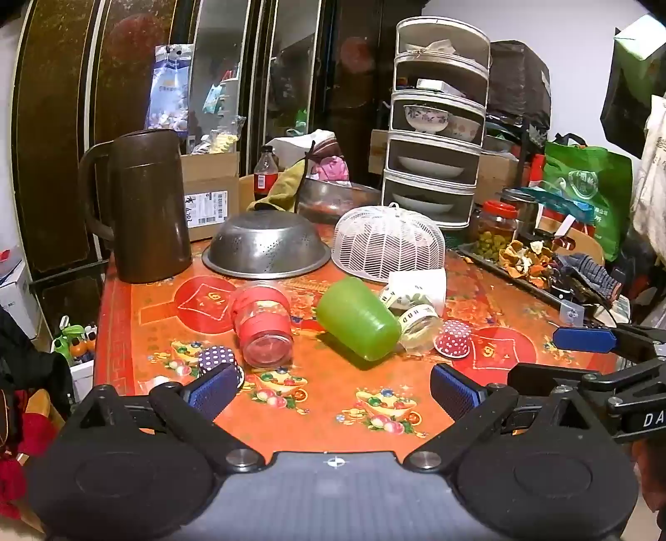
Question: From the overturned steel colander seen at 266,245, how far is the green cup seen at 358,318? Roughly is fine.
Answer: Approximately 26 cm

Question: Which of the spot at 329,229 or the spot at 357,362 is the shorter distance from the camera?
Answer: The spot at 357,362

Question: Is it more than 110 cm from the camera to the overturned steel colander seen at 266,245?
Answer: Nope

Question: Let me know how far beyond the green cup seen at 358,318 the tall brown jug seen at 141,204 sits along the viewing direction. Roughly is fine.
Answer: Approximately 9 cm

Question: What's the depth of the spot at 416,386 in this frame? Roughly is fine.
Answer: Approximately 31 cm

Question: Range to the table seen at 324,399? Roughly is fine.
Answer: Approximately 29 cm

